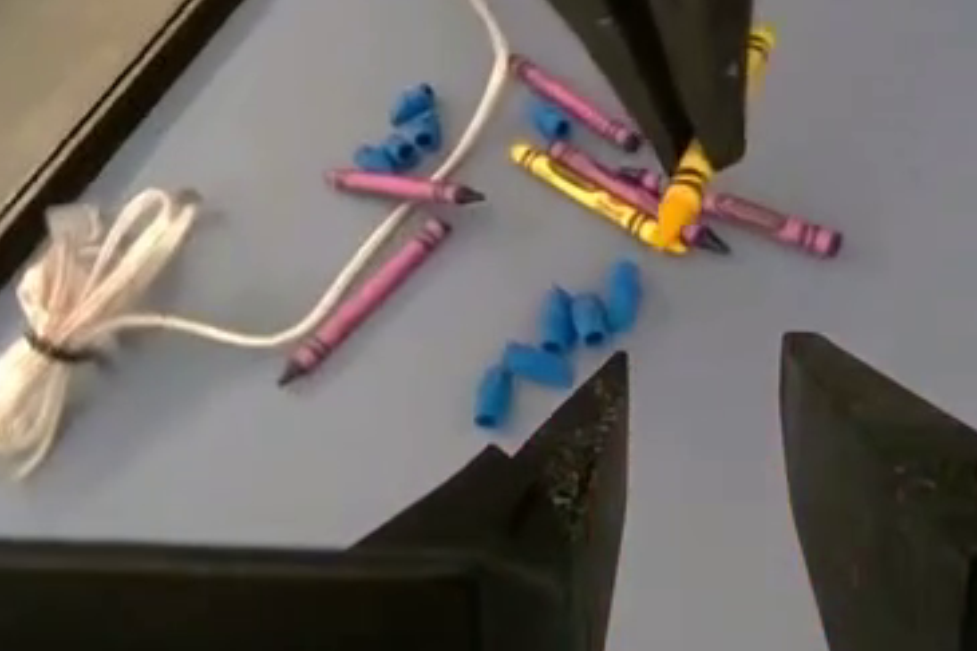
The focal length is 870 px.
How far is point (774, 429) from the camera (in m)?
0.28
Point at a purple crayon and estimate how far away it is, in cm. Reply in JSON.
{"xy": [400, 266], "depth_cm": 35.0}
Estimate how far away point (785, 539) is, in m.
0.26
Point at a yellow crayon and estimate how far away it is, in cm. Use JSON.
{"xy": [627, 215], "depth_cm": 33.0}
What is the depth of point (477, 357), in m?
0.32
